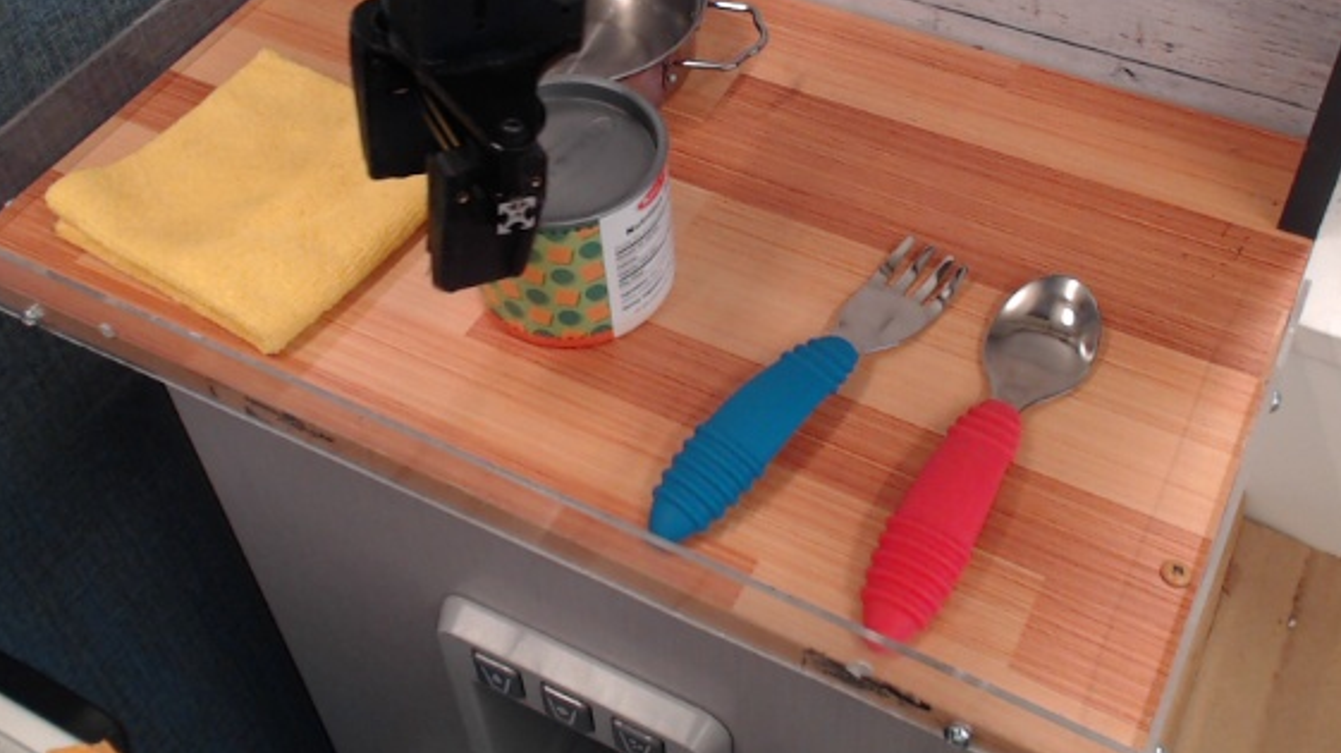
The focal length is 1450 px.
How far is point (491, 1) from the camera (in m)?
0.37
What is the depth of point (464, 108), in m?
0.36
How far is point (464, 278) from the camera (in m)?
0.40
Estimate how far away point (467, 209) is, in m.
0.38
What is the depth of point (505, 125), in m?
0.36
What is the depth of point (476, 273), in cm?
40.4
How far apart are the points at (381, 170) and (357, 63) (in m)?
0.04
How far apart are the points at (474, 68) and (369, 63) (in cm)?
5.3
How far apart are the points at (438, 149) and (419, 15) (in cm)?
8.7
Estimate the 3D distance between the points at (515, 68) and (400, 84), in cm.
6.1
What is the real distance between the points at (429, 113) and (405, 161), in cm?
4.5
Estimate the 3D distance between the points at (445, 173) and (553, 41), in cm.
4.9
